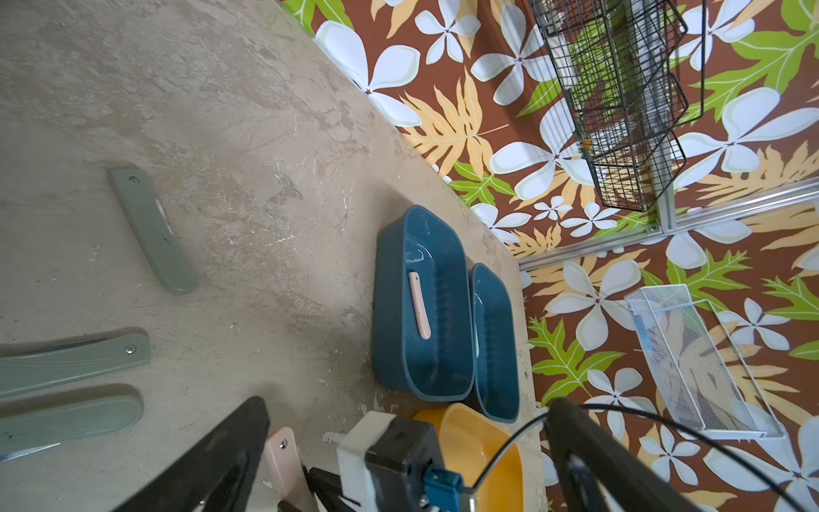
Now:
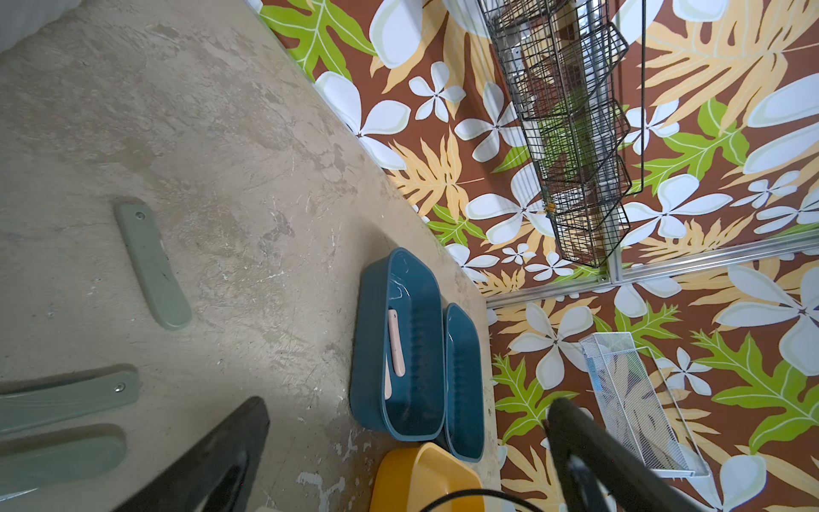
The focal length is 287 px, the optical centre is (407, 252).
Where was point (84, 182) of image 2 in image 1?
[74, 148]
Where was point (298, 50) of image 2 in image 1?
[293, 1]
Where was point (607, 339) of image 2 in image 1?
[657, 294]
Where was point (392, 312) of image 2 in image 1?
[413, 275]
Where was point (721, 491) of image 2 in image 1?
[799, 453]
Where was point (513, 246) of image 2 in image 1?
[546, 200]
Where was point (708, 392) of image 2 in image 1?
[784, 346]
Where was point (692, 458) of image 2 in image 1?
[762, 419]
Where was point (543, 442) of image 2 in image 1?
[586, 403]
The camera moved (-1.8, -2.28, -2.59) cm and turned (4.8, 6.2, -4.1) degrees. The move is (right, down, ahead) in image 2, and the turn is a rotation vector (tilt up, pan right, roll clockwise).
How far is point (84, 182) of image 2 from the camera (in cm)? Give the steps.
Match in image 1: (74, 148)
Lens distortion: small
Corrected for the turn = (74, 148) rotated by (-4.8, -6.2, 4.1) degrees = (13, 135)
Disparity in x = 13 − 84 = -71 px
Pixels from centre = 13 − 407 = -394 px
Depth = (focal length × move right − pixels from centre × move ahead) / disparity = (287 × (-1.8) − (-394) × (-2.59)) / (-71) = (-516.6 − 1020.46) / (-71) = -1537.06 / (-71) = 21.6 cm
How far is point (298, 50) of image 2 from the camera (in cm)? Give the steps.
Match in image 1: (293, 1)
Lens distortion: small, but non-square pixels can throw off triangulation
Estimated depth ≈ 46.6 cm
